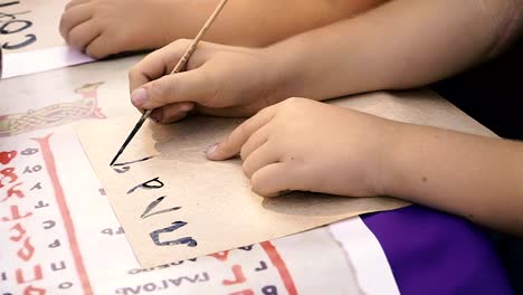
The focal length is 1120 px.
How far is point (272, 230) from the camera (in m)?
0.779
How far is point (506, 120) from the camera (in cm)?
108.3
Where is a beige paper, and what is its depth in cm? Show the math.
Pixel: (198, 192)
Opposite edges: (91, 161), (406, 203)
Span in pixels = √((406 - 91)² + (203 - 161)²) = 318 px
Actual span ≈ 23.0 cm
Distance = focal length × actual span / span in pixels = 1120 × 23.0 / 318 = 81.0 cm
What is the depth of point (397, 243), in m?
0.770
